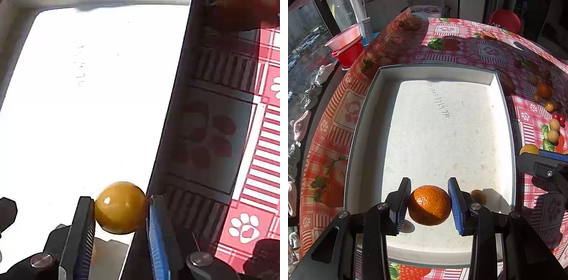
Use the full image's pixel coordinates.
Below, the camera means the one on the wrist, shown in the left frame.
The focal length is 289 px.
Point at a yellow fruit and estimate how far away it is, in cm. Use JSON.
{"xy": [121, 207], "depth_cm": 11.3}
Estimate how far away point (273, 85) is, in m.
0.172
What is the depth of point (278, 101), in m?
0.168
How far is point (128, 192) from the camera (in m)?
0.115
